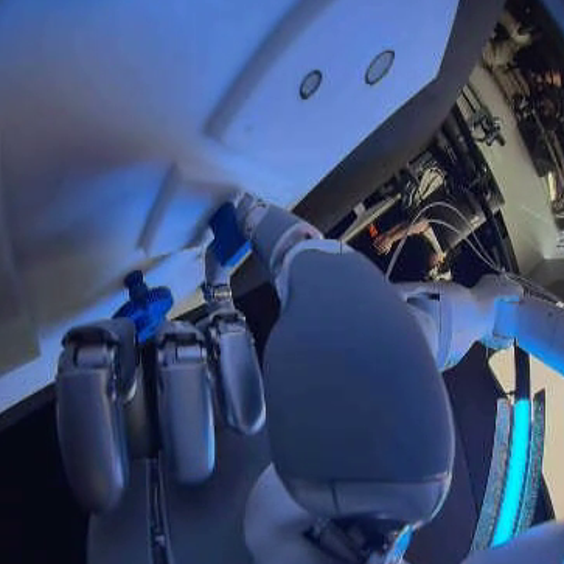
Relative to the camera, the spot at (86, 317) sits at a depth of 106 mm.
The distance from the camera to the spot at (83, 306) is 96 mm.
The distance between the lens and the spot at (159, 271) is 140 mm.
